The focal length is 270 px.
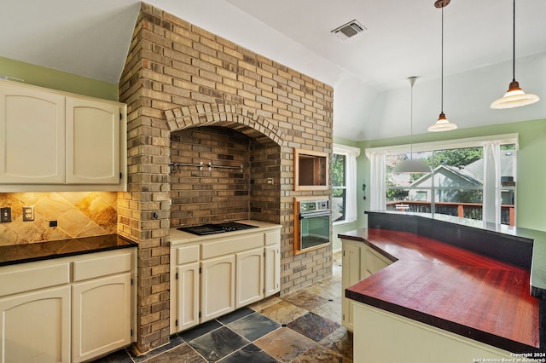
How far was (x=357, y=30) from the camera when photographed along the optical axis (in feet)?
9.79

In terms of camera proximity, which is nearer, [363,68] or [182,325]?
[182,325]

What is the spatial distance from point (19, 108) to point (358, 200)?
228 inches

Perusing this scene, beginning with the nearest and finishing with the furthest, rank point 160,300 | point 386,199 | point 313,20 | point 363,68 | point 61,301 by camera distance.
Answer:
point 61,301
point 160,300
point 313,20
point 363,68
point 386,199

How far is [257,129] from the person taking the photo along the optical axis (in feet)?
10.3

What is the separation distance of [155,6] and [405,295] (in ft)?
9.31

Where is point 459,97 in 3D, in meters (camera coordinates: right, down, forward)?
(3.07, -1.38, 4.46)

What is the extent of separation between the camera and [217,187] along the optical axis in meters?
3.49

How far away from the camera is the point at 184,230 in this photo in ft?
9.46

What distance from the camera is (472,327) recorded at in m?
1.00

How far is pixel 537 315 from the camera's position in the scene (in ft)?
3.51

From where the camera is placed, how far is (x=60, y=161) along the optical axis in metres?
2.20

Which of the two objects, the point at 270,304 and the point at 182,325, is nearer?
the point at 182,325

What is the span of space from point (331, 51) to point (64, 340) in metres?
3.96

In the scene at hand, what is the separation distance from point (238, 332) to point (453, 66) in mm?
4514

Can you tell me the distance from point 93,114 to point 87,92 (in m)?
0.48

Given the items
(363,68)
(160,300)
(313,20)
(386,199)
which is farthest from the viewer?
(386,199)

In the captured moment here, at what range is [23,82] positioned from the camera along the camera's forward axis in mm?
2303

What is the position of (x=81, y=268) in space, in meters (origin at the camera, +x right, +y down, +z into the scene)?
(-1.47, 0.67, 2.08)

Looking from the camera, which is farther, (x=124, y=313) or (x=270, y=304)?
(x=270, y=304)

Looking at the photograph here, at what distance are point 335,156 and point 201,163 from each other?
134 inches

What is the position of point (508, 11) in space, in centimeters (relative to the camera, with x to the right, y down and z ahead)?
(231, -167, 265)

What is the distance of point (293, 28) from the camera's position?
9.75ft
